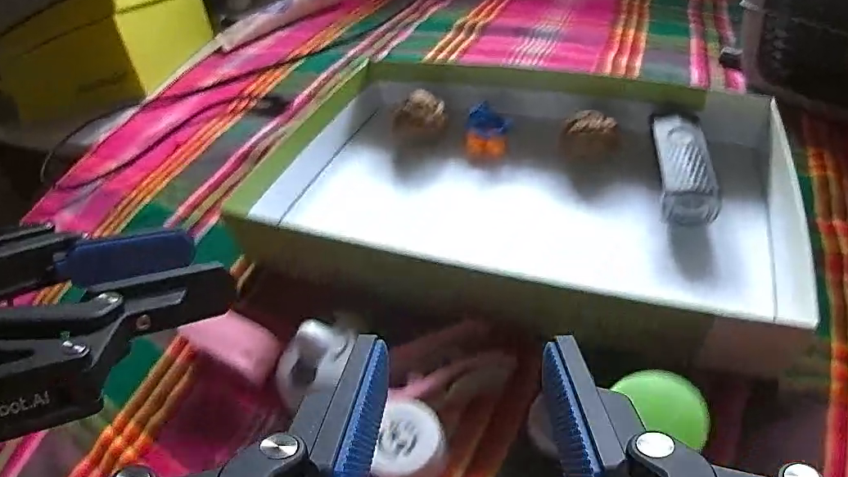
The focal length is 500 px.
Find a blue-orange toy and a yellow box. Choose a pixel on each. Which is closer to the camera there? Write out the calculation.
Blue-orange toy: at (484, 133), depth: about 25.8 cm
Yellow box: at (102, 48), depth: about 38.4 cm
Comparison: 25.8 < 38.4
Closer: blue-orange toy
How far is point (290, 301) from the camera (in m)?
0.214
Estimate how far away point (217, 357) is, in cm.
17.4
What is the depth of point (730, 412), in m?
0.150
